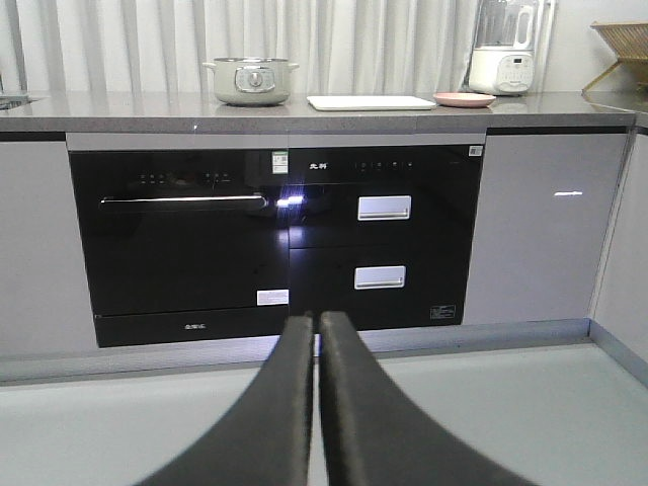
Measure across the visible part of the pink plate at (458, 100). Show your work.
True size ≈ 18.0 cm
Opposite edges: (435, 100), (494, 100)
Apparent size = 494 - 435 = 59 px
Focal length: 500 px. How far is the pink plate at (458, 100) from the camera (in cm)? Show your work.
Depth = focal length * true size / apparent size = 500 * 18.0 / 59 = 152.5 cm
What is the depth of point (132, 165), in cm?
136.0
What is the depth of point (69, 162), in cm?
132.9
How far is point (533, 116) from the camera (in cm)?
146.5
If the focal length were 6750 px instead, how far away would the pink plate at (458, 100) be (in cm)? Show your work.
Depth = focal length * true size / apparent size = 6750 * 18.0 / 59 = 2059.3 cm
